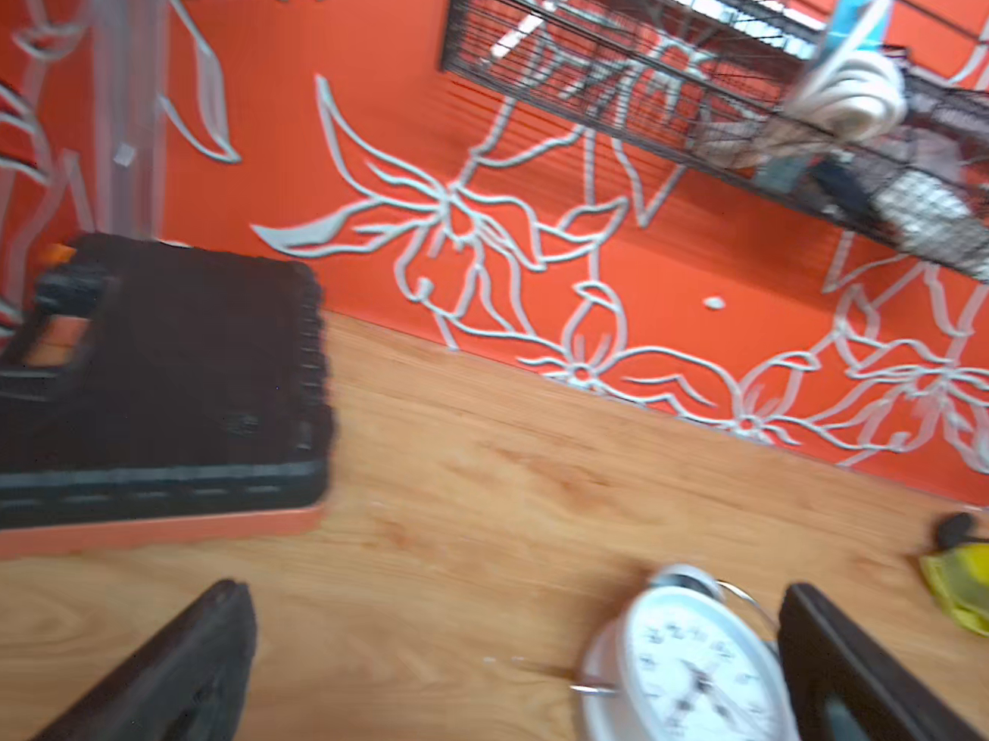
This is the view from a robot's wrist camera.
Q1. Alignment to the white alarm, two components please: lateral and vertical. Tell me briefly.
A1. About 8.4 centimeters to the right and 20.7 centimeters down.

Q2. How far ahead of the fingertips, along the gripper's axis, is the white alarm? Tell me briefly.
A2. About 8.6 centimeters along the axis.

